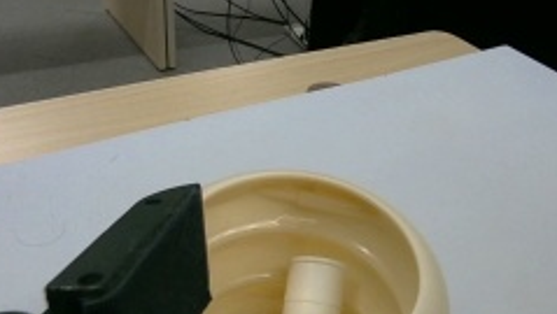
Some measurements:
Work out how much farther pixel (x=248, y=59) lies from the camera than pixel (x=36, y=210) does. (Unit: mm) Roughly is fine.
1650 millimetres
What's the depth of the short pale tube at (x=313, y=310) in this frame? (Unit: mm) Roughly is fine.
195 millimetres
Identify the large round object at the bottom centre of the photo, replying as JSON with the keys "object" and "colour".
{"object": "bowl", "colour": "cream"}
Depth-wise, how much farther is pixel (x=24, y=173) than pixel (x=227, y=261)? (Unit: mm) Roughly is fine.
125 millimetres
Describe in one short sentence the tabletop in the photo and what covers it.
It is a light wood-coloured tabletop mostly covered by a plain white sheet or board.
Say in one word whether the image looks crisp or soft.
Soft
